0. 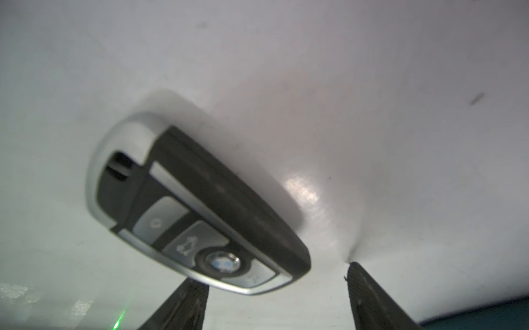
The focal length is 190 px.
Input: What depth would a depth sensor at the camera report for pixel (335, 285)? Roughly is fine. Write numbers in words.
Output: eleven centimetres
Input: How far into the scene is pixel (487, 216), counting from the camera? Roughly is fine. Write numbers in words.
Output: eight centimetres
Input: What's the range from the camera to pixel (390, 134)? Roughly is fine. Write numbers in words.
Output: five centimetres
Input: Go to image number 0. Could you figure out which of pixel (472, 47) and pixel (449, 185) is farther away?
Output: pixel (449, 185)
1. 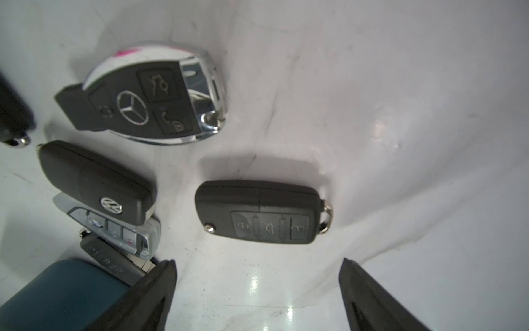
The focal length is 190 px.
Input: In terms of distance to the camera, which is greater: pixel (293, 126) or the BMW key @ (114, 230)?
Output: the BMW key @ (114, 230)
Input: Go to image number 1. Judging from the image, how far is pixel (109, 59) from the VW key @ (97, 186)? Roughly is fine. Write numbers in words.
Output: seven centimetres
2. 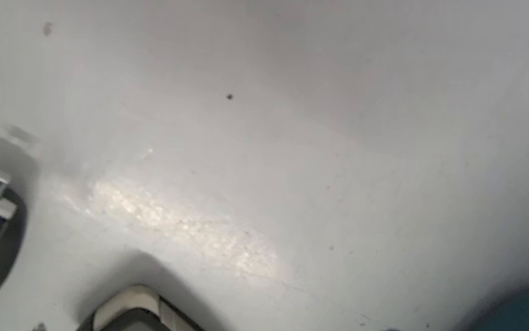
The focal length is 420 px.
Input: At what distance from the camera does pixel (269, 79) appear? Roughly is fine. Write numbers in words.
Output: twelve centimetres
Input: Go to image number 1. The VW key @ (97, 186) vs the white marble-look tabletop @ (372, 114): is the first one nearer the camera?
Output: no
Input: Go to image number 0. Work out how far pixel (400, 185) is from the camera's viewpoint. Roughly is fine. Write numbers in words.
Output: seven centimetres
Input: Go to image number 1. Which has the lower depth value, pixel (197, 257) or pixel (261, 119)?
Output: pixel (261, 119)
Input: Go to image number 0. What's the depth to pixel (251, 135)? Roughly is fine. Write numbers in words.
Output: five centimetres
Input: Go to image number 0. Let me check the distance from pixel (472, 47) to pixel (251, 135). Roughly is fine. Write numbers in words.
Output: five centimetres
